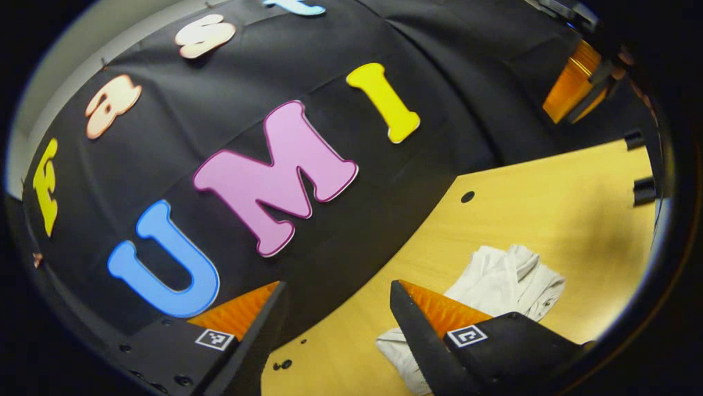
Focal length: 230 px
Checking point 153,189 against point 341,69, the one with less depth is point 153,189.
Of point 160,91 and point 393,268, the more remote from the camera is point 393,268.
The picture puts point 280,178 at a depth of 46.1 centimeters.
The estimated depth of point 273,221 from the camera is 45.8 centimeters.
Point 260,169 sits 44.4 centimeters from the camera.
